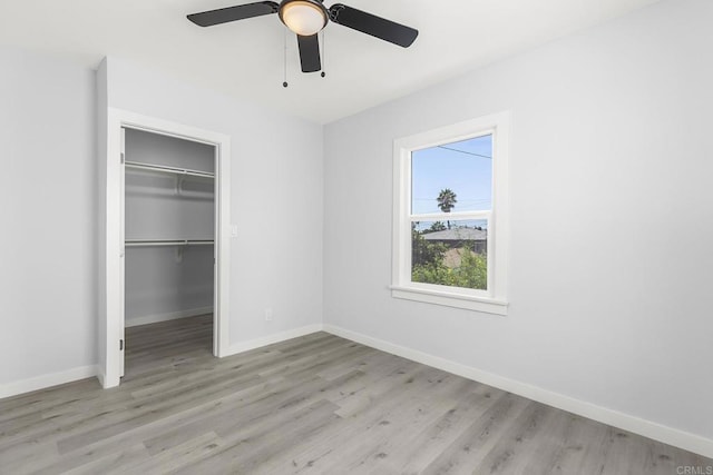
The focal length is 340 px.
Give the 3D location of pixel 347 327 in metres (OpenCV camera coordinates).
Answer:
(-0.11, 1.03, 3.84)

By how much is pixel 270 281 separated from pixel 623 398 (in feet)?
9.96

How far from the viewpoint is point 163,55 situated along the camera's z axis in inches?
100

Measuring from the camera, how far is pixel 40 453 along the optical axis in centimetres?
180

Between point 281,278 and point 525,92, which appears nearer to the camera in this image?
point 525,92

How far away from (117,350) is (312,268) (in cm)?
201

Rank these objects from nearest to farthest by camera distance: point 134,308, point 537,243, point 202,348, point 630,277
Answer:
1. point 630,277
2. point 537,243
3. point 202,348
4. point 134,308

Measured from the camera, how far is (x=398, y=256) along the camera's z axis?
10.9ft

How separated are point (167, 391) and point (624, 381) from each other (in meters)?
3.10

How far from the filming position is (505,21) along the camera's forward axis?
2.12m

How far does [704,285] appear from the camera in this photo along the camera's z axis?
1811 mm

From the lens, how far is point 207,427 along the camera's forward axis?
206 cm

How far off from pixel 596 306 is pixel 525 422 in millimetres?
865

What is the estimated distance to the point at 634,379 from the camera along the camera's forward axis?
202 centimetres

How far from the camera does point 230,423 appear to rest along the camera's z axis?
2115 millimetres

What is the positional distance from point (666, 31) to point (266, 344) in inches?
155

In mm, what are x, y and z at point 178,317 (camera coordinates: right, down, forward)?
(-2447, 1104, 4648)

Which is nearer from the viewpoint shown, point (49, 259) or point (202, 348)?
point (49, 259)

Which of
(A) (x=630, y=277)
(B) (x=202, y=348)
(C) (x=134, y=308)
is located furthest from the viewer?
(C) (x=134, y=308)

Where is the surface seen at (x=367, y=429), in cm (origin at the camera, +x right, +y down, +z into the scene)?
(6, 118, 206)

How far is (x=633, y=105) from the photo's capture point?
2.02 metres

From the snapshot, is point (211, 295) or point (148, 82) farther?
point (211, 295)

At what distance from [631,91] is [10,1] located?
12.2 ft
